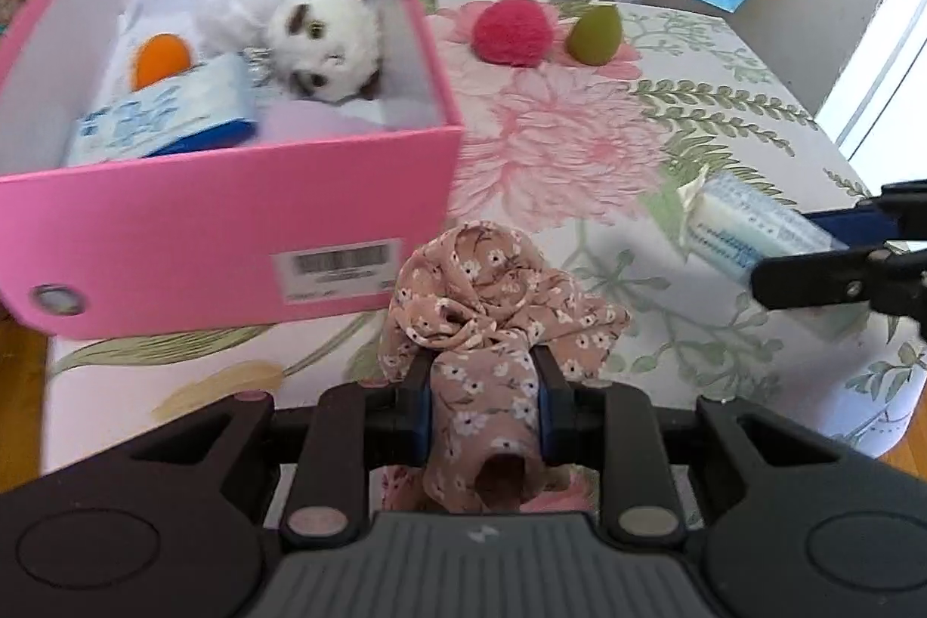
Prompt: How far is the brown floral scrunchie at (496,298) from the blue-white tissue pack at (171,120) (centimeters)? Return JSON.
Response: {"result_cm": 20.5}

